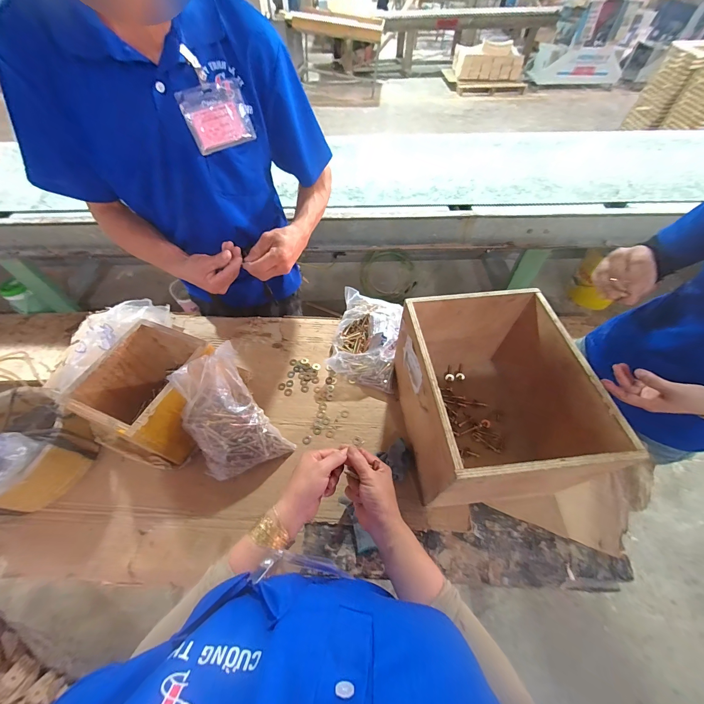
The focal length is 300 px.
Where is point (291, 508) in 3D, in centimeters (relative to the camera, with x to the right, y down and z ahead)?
(-7.8, 20.3, 38.9)

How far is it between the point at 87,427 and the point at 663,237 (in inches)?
48.69

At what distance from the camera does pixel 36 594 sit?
1.190 meters

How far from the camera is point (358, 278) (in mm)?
2142

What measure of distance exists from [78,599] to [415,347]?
169.0 cm

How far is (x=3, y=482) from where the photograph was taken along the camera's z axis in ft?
1.679

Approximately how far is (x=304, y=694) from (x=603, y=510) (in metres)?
0.659

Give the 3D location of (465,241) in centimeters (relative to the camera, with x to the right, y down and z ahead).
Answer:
(59.0, -57.2, 155.5)

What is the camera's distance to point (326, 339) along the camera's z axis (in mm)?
829

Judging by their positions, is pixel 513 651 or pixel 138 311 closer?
pixel 138 311

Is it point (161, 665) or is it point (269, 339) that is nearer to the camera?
point (161, 665)

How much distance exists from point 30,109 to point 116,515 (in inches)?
29.45

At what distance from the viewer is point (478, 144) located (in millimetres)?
2151

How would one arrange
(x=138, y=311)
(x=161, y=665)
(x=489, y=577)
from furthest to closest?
(x=138, y=311) > (x=489, y=577) > (x=161, y=665)

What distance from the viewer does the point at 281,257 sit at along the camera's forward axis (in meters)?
0.576

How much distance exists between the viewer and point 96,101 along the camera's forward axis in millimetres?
500

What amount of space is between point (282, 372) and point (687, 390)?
0.771 m

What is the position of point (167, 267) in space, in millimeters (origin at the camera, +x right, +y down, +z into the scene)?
(-386, -177, 626)

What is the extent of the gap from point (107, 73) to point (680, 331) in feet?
3.513

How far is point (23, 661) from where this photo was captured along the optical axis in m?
1.013

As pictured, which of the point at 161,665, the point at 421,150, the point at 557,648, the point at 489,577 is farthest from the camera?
the point at 421,150

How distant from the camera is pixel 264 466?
2.105 ft

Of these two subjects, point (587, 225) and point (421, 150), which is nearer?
point (587, 225)
